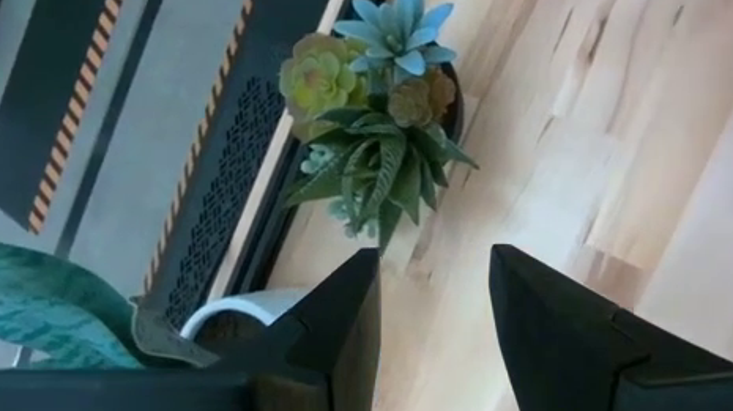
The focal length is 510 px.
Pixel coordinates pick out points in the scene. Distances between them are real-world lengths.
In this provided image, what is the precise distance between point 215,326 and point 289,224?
0.301 ft

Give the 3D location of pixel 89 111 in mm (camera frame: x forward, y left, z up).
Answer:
(1813, 976, 335)

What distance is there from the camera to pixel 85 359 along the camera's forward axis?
0.817 feet

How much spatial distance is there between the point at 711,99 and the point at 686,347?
0.258 m

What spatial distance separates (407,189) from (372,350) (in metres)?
0.158

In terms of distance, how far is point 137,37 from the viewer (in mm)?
1715

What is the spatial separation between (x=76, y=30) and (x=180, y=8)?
50.8 cm

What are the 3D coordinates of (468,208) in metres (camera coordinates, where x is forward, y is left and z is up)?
(0.321, -0.065, -0.002)

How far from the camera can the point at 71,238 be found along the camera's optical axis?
181.9 cm

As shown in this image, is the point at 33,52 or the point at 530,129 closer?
the point at 530,129

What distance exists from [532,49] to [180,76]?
1516 millimetres

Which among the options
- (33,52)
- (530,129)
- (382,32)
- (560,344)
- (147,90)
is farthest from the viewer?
(33,52)

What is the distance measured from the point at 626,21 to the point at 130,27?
1808mm

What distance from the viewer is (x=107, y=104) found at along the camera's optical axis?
5.792 feet

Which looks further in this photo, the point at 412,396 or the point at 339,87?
the point at 412,396

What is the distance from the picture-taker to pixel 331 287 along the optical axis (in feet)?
0.277

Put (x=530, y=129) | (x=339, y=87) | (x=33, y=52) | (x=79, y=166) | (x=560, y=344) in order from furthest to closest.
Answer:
(x=33, y=52) → (x=79, y=166) → (x=530, y=129) → (x=339, y=87) → (x=560, y=344)

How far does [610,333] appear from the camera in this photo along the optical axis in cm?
6.6

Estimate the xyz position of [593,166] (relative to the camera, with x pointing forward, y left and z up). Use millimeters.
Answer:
(288, -131, 23)

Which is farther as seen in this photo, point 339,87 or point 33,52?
point 33,52

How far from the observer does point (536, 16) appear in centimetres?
30.6

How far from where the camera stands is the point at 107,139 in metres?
1.758

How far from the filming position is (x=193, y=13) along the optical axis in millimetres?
1610
